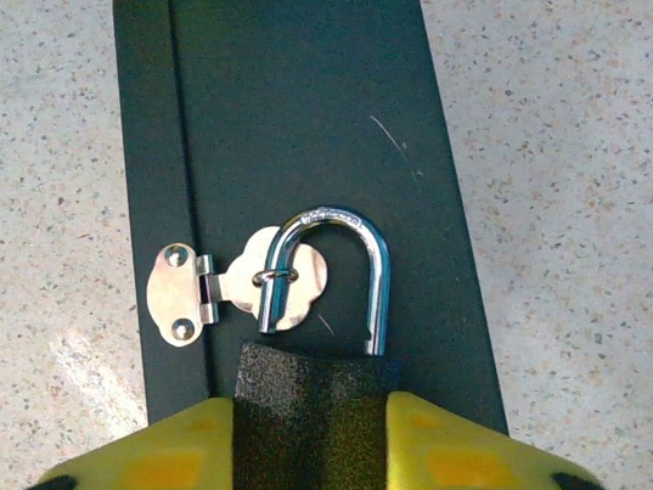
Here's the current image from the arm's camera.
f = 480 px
[request] Work out how far the padlock at pixel x=304, y=376 is from the camera's viewpoint. Reply in plain English.
[reply] 0.091 metres from the camera.
[request] Work out how far the dark box at pixel x=302, y=96 is from the camera's viewpoint. Reply in plain English.
[reply] 0.118 metres from the camera.
[request] Work out how far the silver shackle at pixel x=378, y=281 is from the camera's viewpoint. Reply in plain English.
[reply] 0.106 metres from the camera.
[request] Work out how far the silver hasp at pixel x=186, y=293 is from the camera's viewpoint. Reply in plain English.
[reply] 0.111 metres from the camera.
